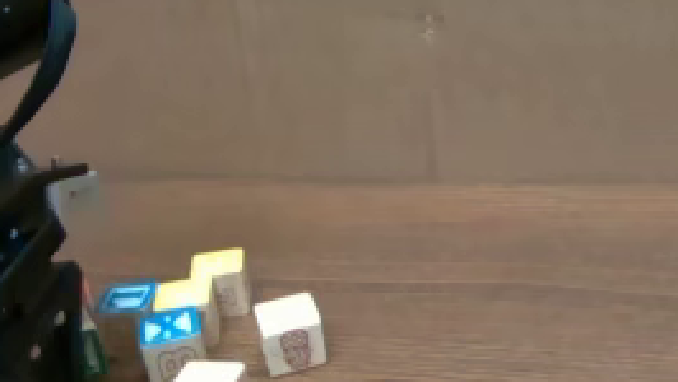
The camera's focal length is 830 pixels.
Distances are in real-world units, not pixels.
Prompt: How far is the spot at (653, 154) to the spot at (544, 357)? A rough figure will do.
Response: The distance is about 24 centimeters.

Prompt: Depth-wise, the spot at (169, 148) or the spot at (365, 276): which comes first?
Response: the spot at (365, 276)

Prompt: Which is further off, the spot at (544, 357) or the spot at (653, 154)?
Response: The spot at (653, 154) is the farther one.

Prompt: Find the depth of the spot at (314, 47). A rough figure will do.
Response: About 65 centimeters.

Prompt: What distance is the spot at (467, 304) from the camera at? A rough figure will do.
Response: 48 centimeters, roughly.

